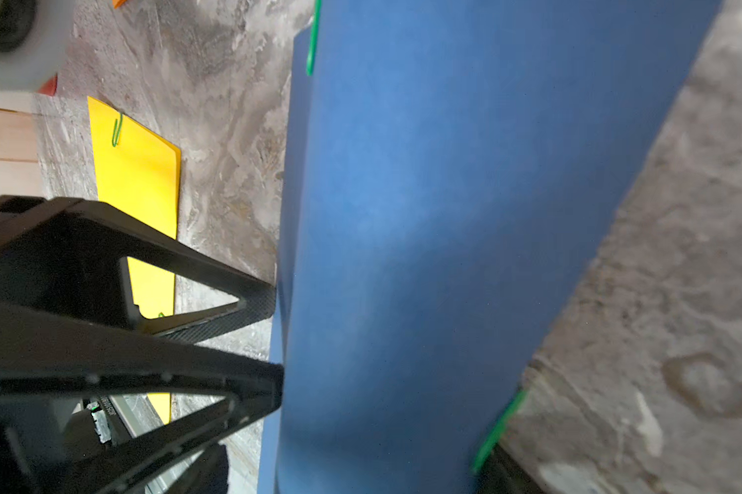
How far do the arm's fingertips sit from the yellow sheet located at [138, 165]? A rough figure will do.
Around 24 centimeters.
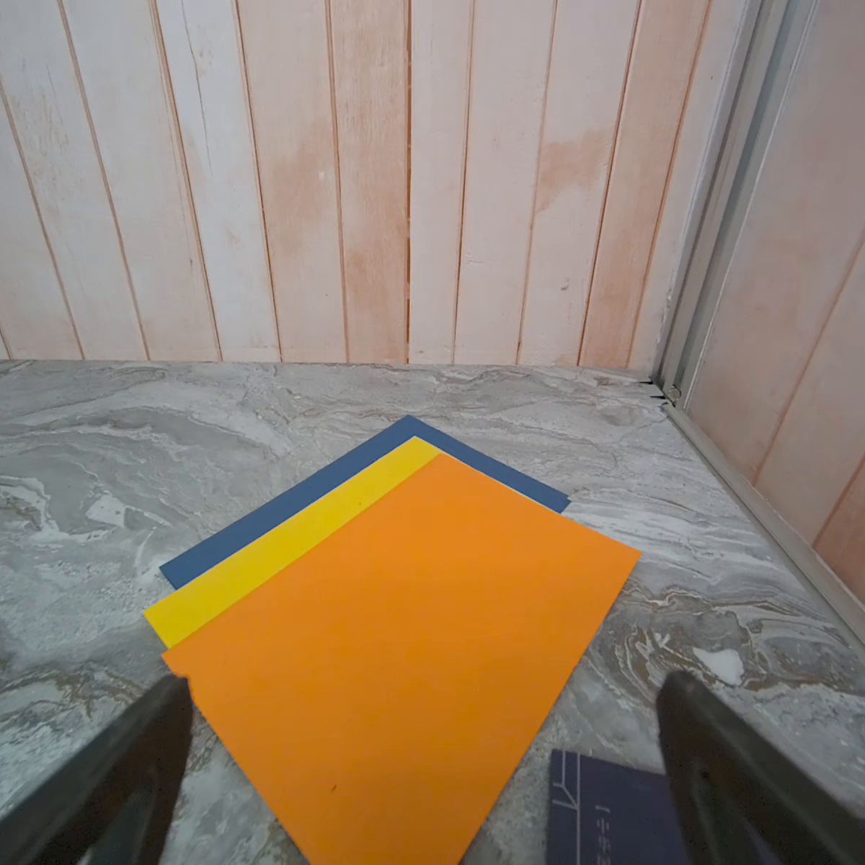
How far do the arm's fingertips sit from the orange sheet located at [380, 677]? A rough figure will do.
Around 14 centimeters.
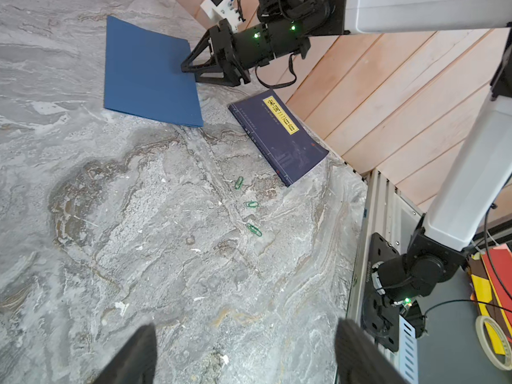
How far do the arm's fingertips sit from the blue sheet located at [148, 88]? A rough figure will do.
Around 43 centimeters.
